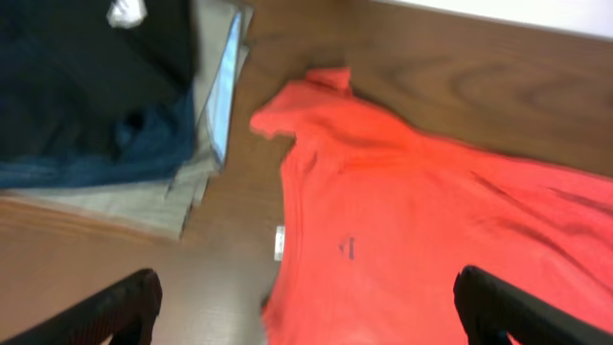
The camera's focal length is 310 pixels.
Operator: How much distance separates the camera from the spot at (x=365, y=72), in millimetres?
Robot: 414
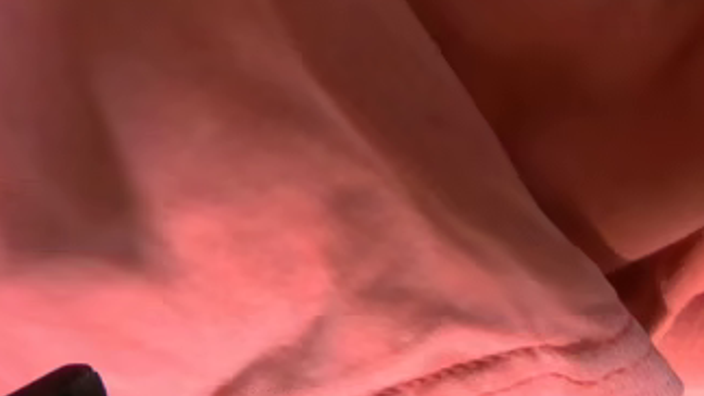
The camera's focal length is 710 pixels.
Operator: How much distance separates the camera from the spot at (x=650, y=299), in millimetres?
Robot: 130
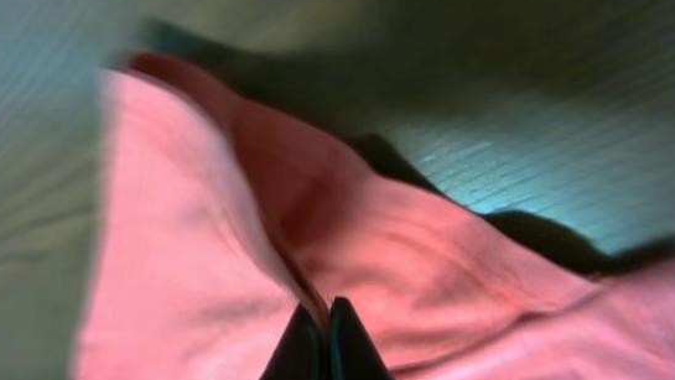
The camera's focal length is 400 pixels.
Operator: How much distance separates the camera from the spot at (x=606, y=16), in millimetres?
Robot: 119
